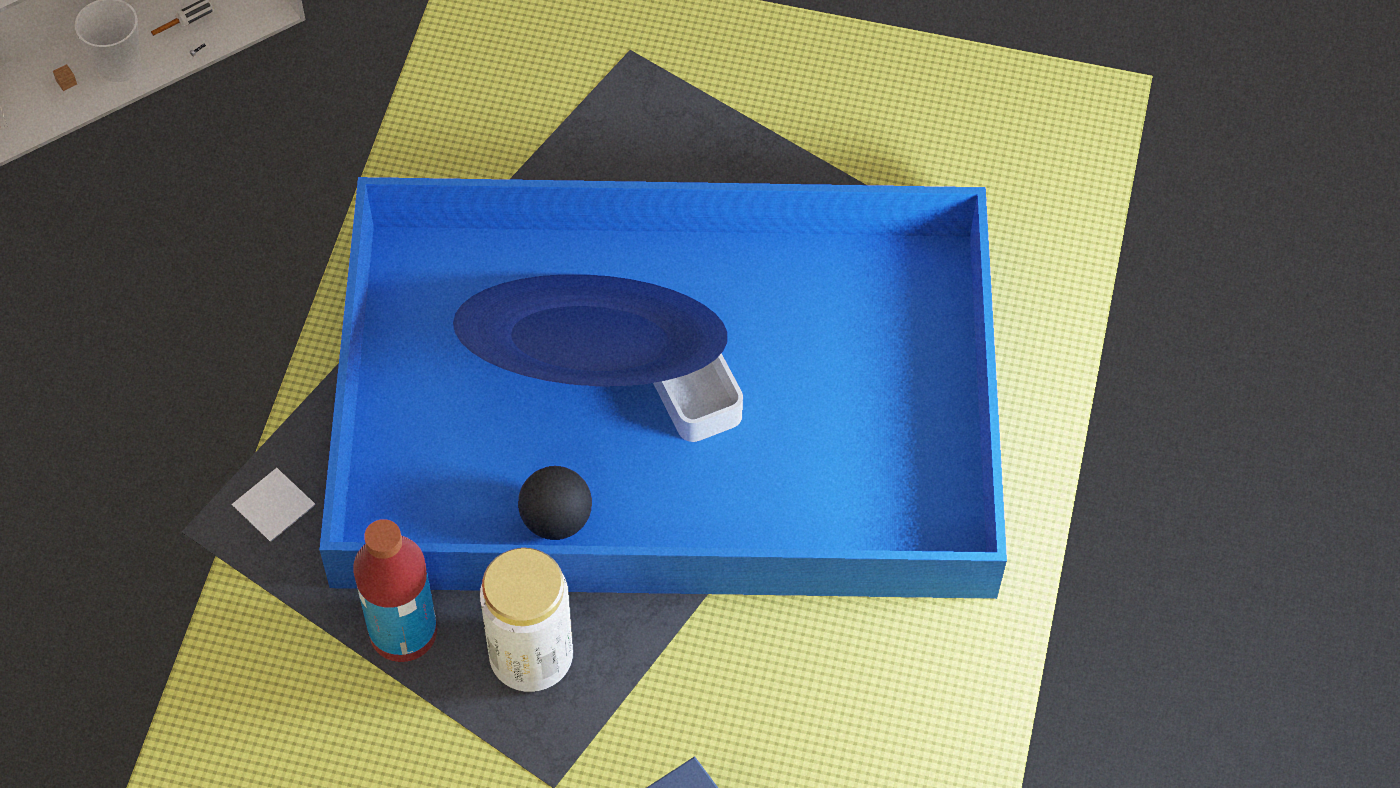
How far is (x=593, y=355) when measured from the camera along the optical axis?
7.333 ft

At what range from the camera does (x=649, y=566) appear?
7.100ft

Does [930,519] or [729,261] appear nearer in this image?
[930,519]

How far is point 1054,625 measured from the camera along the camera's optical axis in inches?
120.79

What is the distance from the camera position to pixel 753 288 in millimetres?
2375

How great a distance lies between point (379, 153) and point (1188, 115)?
144.5 cm

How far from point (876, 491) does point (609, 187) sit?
38.9cm

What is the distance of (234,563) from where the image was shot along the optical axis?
2.221 m

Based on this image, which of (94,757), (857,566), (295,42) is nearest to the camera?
(857,566)

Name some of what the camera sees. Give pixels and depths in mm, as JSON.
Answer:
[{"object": "bottle", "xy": [395, 593], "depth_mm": 2061}, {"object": "plate", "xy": [590, 330], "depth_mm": 2285}]

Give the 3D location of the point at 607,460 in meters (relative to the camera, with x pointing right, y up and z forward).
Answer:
(-0.086, -0.062, 2.276)

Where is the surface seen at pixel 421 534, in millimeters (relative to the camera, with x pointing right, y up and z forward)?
(-253, -128, 2234)

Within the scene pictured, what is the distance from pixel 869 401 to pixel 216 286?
130.0 cm

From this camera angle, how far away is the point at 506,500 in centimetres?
225.3

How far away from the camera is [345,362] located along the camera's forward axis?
2.243m

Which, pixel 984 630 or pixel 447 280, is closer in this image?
pixel 984 630

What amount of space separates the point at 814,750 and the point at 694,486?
0.279m

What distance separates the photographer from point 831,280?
2381 mm
